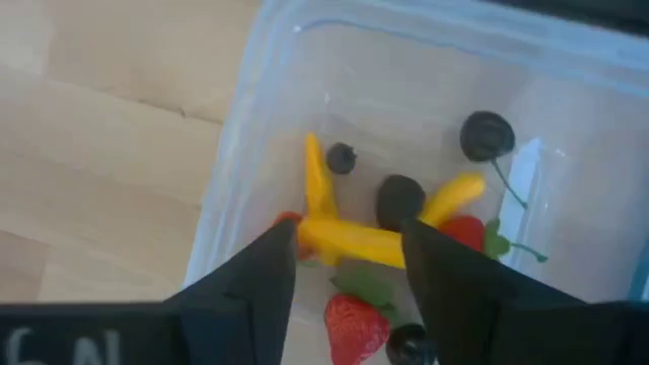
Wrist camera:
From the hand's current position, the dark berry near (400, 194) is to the right.
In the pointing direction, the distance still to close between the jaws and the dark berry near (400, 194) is 0.056 m.
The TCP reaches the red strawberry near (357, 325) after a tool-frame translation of 0.006 m to the right, 0.066 m down and 0.027 m forward.
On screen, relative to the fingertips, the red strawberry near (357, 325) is lower.
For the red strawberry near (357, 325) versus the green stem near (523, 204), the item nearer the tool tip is the red strawberry.
